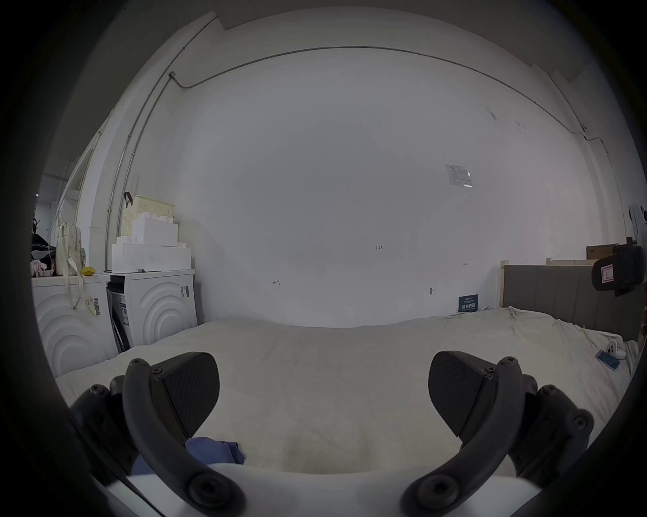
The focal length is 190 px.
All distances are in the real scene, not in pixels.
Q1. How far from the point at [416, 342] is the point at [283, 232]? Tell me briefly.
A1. About 97.7 centimeters.

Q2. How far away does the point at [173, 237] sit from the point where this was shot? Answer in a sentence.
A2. It's about 99.8 centimeters away.

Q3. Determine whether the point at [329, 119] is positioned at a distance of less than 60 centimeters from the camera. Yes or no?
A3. No

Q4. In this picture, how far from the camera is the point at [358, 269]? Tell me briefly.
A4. Close to 114.1 centimeters.

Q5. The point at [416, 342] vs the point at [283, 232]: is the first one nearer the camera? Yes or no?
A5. Yes

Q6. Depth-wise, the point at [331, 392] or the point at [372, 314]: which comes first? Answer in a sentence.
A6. The nearer one is the point at [331, 392].

